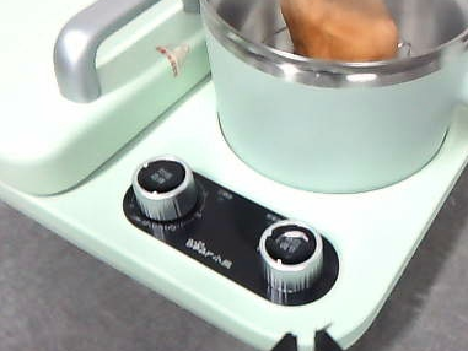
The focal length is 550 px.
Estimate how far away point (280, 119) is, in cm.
29.4
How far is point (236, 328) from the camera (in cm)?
28.5
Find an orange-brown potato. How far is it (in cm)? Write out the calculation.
Position in the image: (338, 20)
Endpoints: (281, 8), (390, 18)
Size in pixels = √((390 - 281)² + (18 - 8)²) = 109 px
Physical size ≈ 6.6 cm
Distance = focal length · physical size / size in pixels = 550 · 6.6 / 109 = 33.3 cm
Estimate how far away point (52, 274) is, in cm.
35.8
